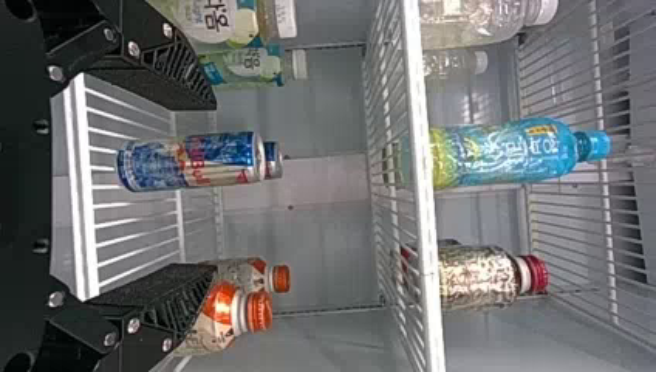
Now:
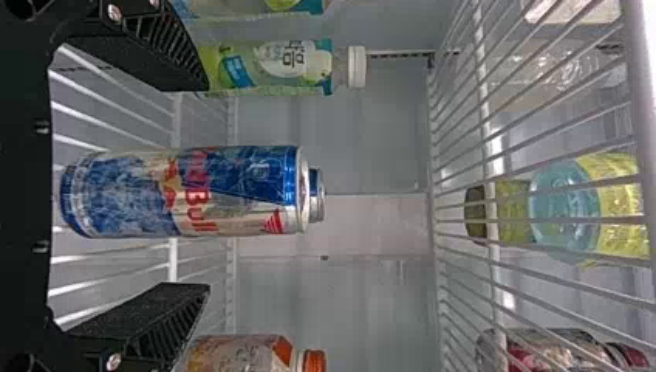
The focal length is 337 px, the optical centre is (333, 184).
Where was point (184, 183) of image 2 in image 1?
[190, 156]
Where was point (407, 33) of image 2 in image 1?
[341, 31]
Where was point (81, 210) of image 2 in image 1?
[130, 175]
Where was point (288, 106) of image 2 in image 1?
[256, 94]
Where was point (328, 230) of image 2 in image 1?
[291, 186]
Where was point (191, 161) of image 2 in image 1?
[192, 144]
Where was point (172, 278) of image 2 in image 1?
[180, 222]
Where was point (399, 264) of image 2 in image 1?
[347, 208]
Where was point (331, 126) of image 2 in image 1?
[290, 105]
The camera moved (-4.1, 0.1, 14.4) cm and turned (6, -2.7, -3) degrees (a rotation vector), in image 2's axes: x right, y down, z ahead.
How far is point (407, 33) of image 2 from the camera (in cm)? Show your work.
Same point in image 1: (341, 31)
Lens distortion: small
Corrected for the turn = (341, 31) rotated by (-6, 2.7, 3) degrees = (363, 72)
Shift in x = 363 - 407 = -44 px
Pixels from centre = 363 - 333 = 30 px
Depth = (focal length * move right - pixels from centre * move ahead) / shift = (337 * (-4.1) - 30 * 14.4) / (-44) = (-1381.7 - 432) / (-44) = -1813.7 / (-44) = 41.2 cm
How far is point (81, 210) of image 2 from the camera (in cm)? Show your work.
Same point in image 1: (130, 175)
Lens distortion: small
Corrected for the turn = (130, 175) rotated by (-6, 2.7, 3) degrees = (151, 200)
Shift in x = 151 - 81 = 70 px
Pixels from centre = 151 - 333 = -182 px
Depth = (focal length * move right - pixels from centre * move ahead) / shift = (337 * (-4.1) - (-182) * 14.4) / 70 = (-1381.7 - (-2620.8)) / 70 = 1239.1 / 70 = 17.7 cm
